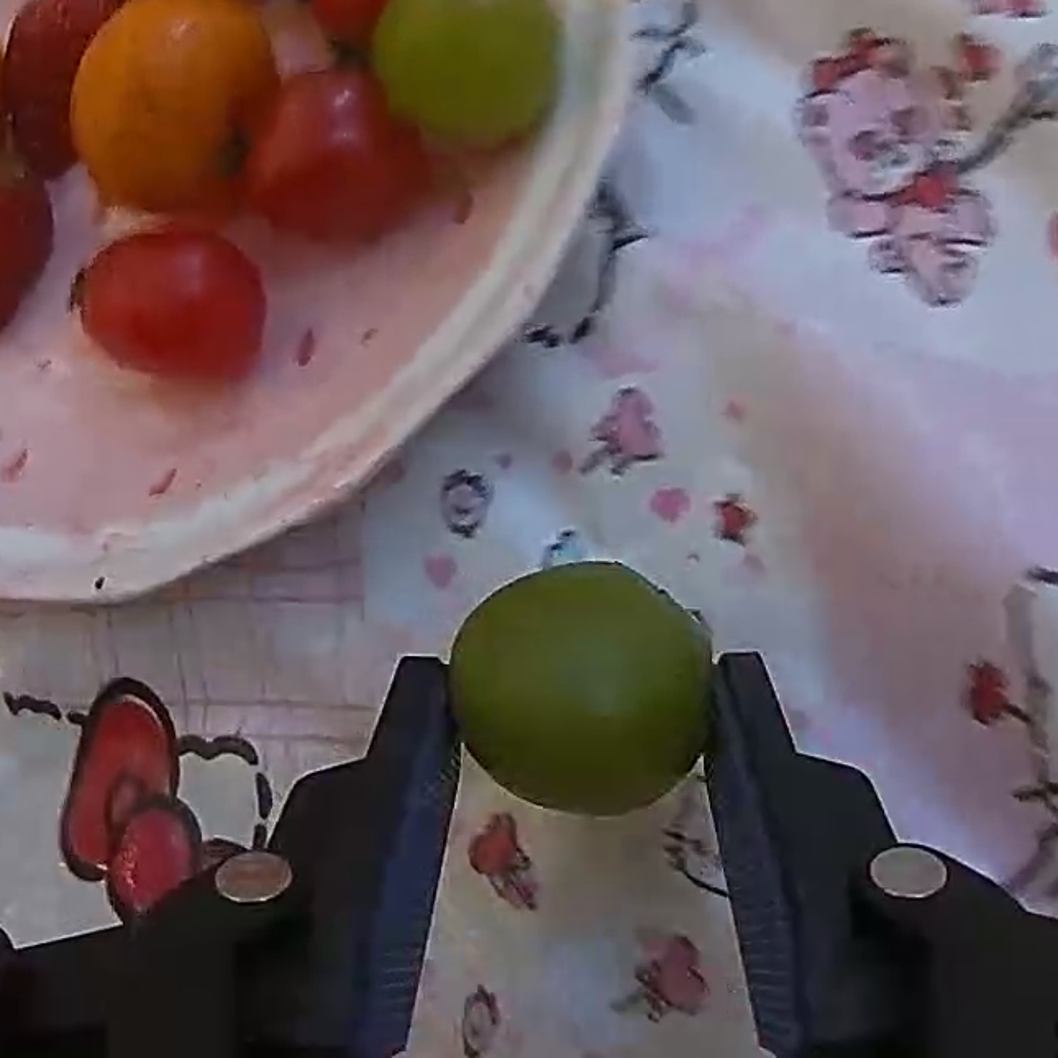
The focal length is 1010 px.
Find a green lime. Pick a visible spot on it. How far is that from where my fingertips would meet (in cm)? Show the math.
Where the fingertips would meet: pixel (589, 708), depth ≈ 12.9 cm
Green lime: pixel (581, 674), depth ≈ 11.6 cm
Ahead = object depth − fingertip depth = 11.6 − 12.9 = -1.3 cm
Right of the fingertips ≈ -0.1 cm
Down from the fingertips ≈ -0.8 cm
Straight-line distance = √(ahead² + right² + down²) = √((-1.3)² + (-0.1)² + (-0.8)²) = 1.5 cm
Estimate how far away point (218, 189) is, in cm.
17.2
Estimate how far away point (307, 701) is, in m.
0.16
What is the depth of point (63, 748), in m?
0.16
